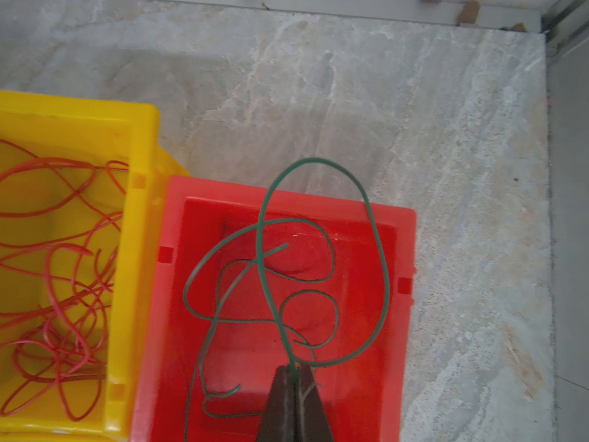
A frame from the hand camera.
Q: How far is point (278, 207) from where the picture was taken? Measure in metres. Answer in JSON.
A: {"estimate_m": 0.118}
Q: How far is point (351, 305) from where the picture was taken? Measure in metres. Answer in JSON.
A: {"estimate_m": 0.181}
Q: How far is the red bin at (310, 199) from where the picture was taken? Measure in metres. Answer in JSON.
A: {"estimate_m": 0.120}
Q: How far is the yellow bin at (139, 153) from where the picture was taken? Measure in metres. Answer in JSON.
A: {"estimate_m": 0.117}
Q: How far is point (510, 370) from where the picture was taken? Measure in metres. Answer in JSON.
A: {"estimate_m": 0.196}
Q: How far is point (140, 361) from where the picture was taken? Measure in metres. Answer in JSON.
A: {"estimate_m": 0.112}
